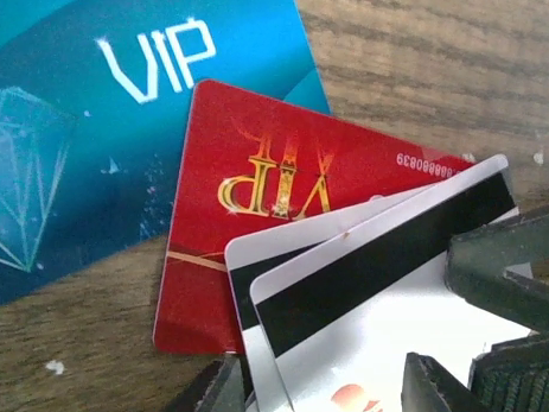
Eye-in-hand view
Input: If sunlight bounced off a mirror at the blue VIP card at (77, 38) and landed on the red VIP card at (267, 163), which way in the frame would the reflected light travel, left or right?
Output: Right
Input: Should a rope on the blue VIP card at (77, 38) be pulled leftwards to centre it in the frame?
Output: No
